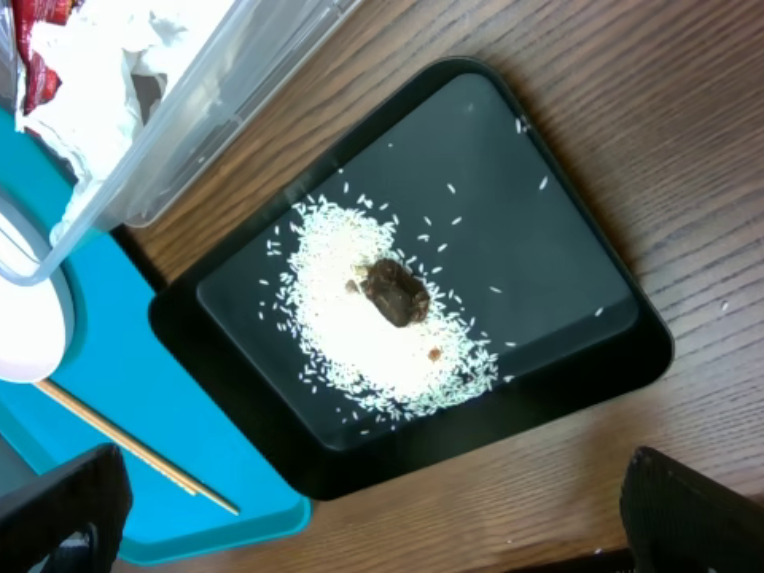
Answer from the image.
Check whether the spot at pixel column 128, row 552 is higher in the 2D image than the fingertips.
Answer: no
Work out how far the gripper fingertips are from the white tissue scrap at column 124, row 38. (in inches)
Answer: 10.3 in
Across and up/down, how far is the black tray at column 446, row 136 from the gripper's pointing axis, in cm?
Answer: right: 3.7 cm; up: 3.0 cm
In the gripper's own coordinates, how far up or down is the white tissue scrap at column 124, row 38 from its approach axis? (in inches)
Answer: up: 3.0 in
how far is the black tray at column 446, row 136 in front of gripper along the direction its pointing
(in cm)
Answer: 20.5 cm
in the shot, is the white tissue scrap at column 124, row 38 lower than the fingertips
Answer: no
